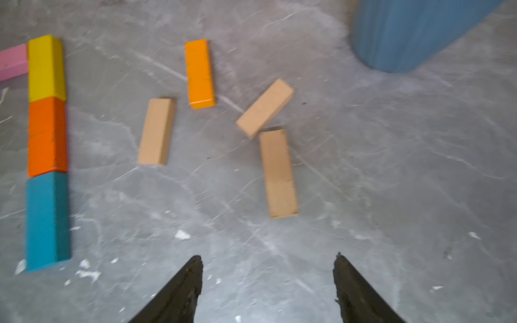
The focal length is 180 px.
Input: How far are you from the blue plant pot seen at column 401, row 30? Measure from the fingertips. Report lengths in m. Roughly is fine.
Output: 0.24 metres
Input: How far away along the pointing direction is the yellow block seen at column 202, row 99 from the gripper fingertips, in m? Roughly is fine.
Output: 0.17 metres
Input: Operator question: how far should I jog the arm left/right and up/down to center on the orange bar seen at column 52, row 137, in m? Roughly is fine.
Output: left: 0.25 metres, up: 0.02 metres
Input: I need to point straight at the yellow block seen at column 202, row 99. How much left/right, how much up/down, in m? Roughly is fine.
Output: left: 0.08 metres, up: 0.05 metres
Input: In the direction the fingers point, how far is the orange bar seen at column 52, row 137 ahead of the jaws, in m? Roughly is fine.
Output: 0.14 metres
